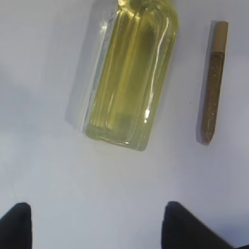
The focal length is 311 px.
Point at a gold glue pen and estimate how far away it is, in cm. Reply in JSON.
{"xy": [213, 78], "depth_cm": 33.0}
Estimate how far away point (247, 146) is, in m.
0.349
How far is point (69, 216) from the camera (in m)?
0.337
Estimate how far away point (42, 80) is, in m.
0.325
